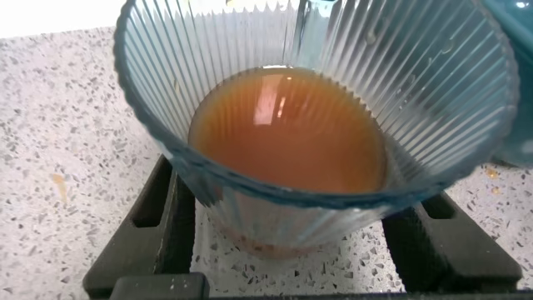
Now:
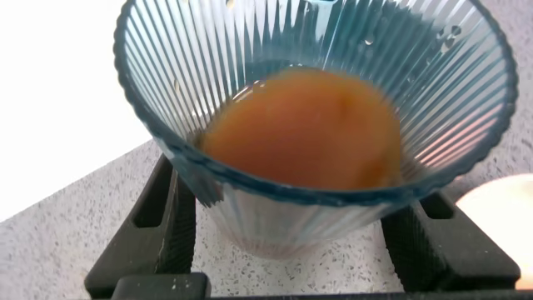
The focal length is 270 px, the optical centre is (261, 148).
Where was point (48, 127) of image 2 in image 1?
out of view
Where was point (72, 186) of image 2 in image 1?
[69, 35]
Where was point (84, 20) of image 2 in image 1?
out of view
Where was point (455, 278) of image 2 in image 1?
on the gripper
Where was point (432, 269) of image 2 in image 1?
on the gripper
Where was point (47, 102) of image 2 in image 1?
out of view
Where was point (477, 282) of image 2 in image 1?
on the gripper
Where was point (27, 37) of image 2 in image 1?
out of view
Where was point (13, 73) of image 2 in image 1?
out of view
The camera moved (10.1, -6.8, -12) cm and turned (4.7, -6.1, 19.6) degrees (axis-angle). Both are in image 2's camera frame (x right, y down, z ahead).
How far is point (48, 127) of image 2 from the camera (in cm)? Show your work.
Match in image 1: out of view, so can't triangulate
Estimated depth ≈ 29.0 cm
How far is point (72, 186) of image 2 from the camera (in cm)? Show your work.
Match in image 1: (69, 35)
Lens distortion: small
Without the rotation = (69, 35) rotated by (-4.7, 6.1, -19.6) degrees = (92, 126)
Disparity in y = 126 − 186 = -60 px
Pixels from centre = 126 − 148 = -22 px
Depth = (focal length × move down − pixels from centre × move ahead) ÷ disparity = (270 × (-6.8) − (-22) × (-12)) ÷ (-60) = (-1836 − 264) ÷ (-60) = -2100 ÷ (-60) = 35.0 cm
